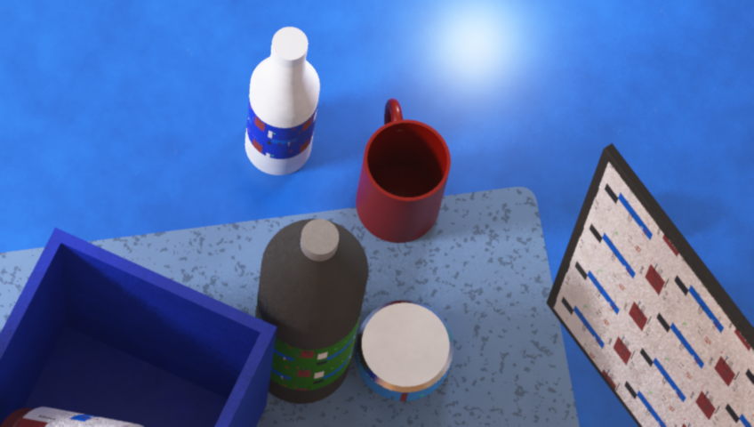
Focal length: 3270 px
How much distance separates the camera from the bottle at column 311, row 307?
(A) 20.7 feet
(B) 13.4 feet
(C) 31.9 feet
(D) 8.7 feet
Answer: (D)
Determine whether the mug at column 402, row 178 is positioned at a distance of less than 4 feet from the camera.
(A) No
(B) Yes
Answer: (A)
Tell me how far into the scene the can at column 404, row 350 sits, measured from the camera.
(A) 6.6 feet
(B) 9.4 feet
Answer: (B)
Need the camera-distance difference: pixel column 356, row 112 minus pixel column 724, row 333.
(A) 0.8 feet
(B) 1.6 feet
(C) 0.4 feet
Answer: (B)
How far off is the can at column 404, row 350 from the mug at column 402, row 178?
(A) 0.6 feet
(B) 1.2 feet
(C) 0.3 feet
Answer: (A)
